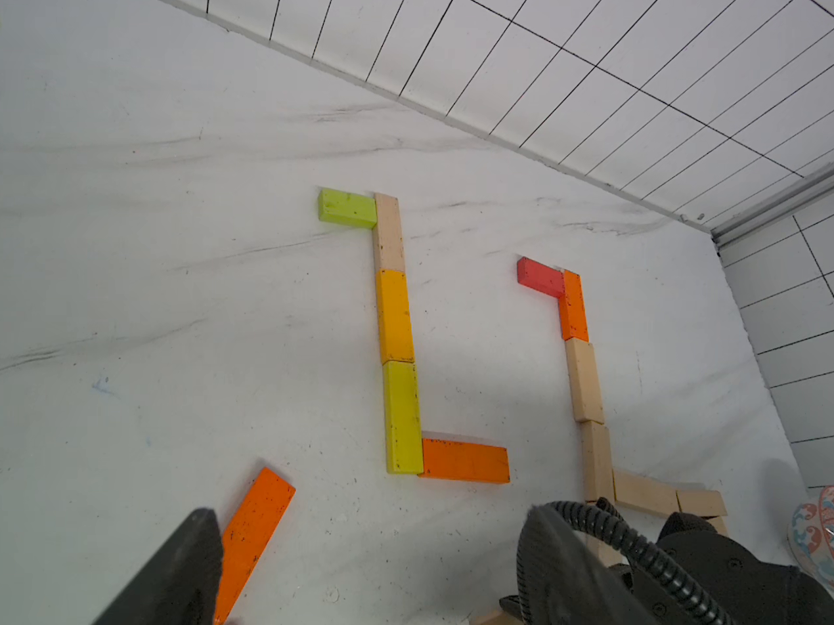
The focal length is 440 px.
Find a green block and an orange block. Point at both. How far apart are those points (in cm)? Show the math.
Green block: at (341, 207), depth ≈ 45.4 cm
Orange block: at (468, 461), depth ≈ 39.2 cm
Difference across the image ≈ 24.7 cm
Depth difference = 45.4 − 39.2 = 6.2 cm
Distance = √(difference across the image² + depth difference²) = √(24.7² + 6.2²) = 25.5 cm
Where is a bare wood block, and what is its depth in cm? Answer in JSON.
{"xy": [643, 494], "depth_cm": 45.7}
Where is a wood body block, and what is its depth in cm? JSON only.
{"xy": [402, 429], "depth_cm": 38.0}
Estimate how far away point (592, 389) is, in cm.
49.1
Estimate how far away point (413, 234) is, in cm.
49.7
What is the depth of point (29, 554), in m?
0.27
